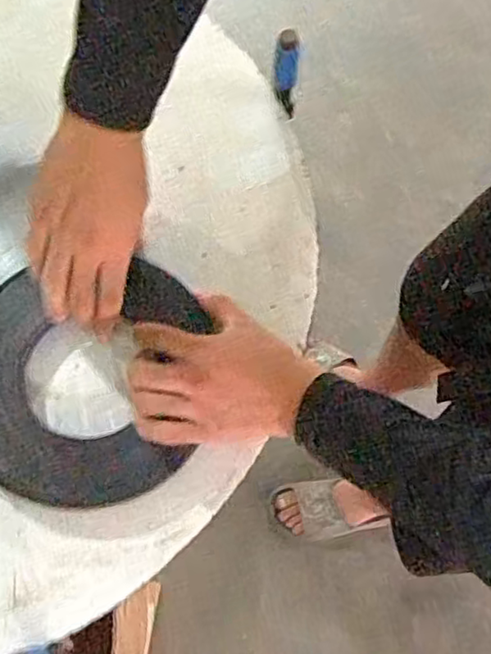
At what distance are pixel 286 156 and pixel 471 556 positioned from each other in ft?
1.369

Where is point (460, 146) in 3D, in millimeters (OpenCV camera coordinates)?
(572, -482, 1765)

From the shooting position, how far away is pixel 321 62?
6.186 feet

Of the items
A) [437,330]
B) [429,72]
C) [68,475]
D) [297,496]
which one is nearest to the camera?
[68,475]

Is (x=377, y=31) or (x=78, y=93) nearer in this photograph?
(x=78, y=93)

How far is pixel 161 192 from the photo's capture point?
2.108 ft

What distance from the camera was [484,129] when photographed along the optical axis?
5.799 ft

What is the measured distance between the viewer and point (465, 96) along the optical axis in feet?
5.977

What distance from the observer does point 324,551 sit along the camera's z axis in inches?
58.49

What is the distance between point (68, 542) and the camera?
520mm

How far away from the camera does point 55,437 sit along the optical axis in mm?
535

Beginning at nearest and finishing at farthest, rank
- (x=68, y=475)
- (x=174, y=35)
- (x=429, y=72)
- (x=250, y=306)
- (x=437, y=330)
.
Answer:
(x=174, y=35), (x=68, y=475), (x=250, y=306), (x=437, y=330), (x=429, y=72)

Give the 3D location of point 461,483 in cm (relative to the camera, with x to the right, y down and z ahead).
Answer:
(15.0, 10.8, 45.6)

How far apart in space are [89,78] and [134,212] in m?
0.106

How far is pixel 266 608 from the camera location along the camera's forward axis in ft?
4.749

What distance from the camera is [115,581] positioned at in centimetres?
50.6

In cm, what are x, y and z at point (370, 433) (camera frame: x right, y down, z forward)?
(9.4, 8.1, 49.6)

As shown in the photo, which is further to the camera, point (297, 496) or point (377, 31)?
point (377, 31)

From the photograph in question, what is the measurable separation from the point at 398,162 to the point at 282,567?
1.080 meters

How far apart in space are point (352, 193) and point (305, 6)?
74.7cm

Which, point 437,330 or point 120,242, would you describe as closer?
point 120,242

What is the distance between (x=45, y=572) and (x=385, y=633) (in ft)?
3.694

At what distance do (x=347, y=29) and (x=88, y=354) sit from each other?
168.4 cm
